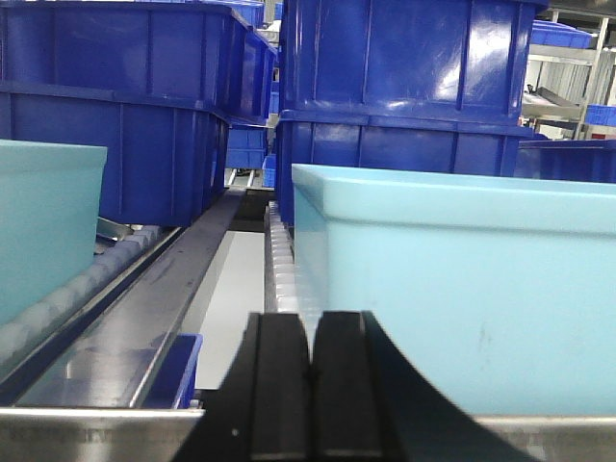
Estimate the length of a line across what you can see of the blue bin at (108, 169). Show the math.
Real span ≈ 16.2 cm
Endpoints: (104, 217), (115, 93)
Apparent span = sqrt((115 - 104)^2 + (217 - 93)^2) = 124 px
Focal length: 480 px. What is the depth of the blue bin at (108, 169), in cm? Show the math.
Depth = focal length * real span / apparent span = 480 * 16.2 / 124 = 62.7 cm
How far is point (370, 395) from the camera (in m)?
0.082
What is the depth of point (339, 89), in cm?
64.3
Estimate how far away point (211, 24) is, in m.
0.684
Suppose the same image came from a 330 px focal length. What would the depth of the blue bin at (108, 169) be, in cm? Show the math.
Depth = focal length * real span / apparent span = 330 * 16.2 / 124 = 43.1 cm
